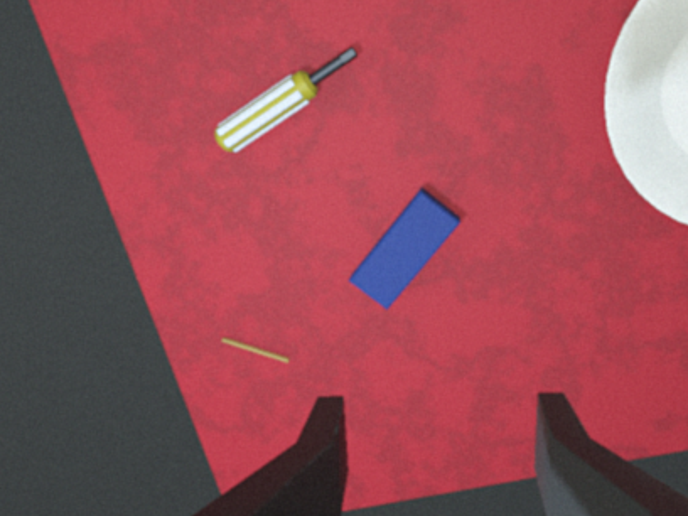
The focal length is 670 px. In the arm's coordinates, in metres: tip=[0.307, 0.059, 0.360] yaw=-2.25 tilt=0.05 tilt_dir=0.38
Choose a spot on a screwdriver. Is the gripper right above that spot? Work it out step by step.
Screwdriver: at (277, 105)
Going straight down, the gripper lands at: (447, 190)
Error right in the image: about -0.113 m
Error up in the image: about 0.063 m
Image right, in the arm's axes = (cos(yaw), sin(yaw)) = (cos(-2.25), sin(-2.25)) = (-0.628, -0.778)
Image up, in the arm's axes = (-sin(yaw), cos(yaw)) = (0.778, -0.628)
Move = error right * image right + error up * image up = -0.113 * (-0.628, -0.778) + 0.063 * (0.778, -0.628) = (0.120, 0.048) m
Goal = tip + move = (0.307, 0.059) + (0.120, 0.048) = (0.427, 0.107) m
Distance to move = sqrt(0.120^2 + 0.048^2) = 0.129 m
Lined up (within 0.02 m)? 0.129 >= 0.02, so no
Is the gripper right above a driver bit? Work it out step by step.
Driver bit: at (255, 349)
Going straight down, the gripper lands at: (447, 190)
Error right in the image: about -0.151 m
Error up in the image: about -0.123 m
Image right, in the arm's axes = (cos(yaw), sin(yaw)) = (cos(-2.25), sin(-2.25)) = (-0.628, -0.778)
Image up, in the arm's axes = (-sin(yaw), cos(yaw)) = (0.778, -0.628)
Move = error right * image right + error up * image up = -0.151 * (-0.628, -0.778) + (-0.123) * (0.778, -0.628) = (-0.001, 0.195) m
Goal = tip + move = (0.307, 0.059) + (-0.001, 0.195) = (0.306, 0.254) m
Distance to move = sqrt((-0.001)^2 + 0.195^2) = 0.195 m
Lined up (within 0.02 m)? 0.195 >= 0.02, so no
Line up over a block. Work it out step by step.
Block: at (405, 248)
Going straight down, the gripper lands at: (447, 190)
Error right in the image: about -0.030 m
Error up in the image: about -0.037 m
Image right, in the arm's axes = (cos(yaw), sin(yaw)) = (cos(-2.25), sin(-2.25)) = (-0.628, -0.778)
Image up, in the arm's axes = (-sin(yaw), cos(yaw)) = (0.778, -0.628)
Move = error right * image right + error up * image up = -0.030 * (-0.628, -0.778) + (-0.037) * (0.778, -0.628) = (-0.010, 0.047) m
Goal = tip + move = (0.307, 0.059) + (-0.010, 0.047) = (0.297, 0.106) m
Distance to move = sqrt((-0.010)^2 + 0.047^2) = 0.048 m
Lined up already (within 0.02 m)? 0.048 >= 0.02, so no
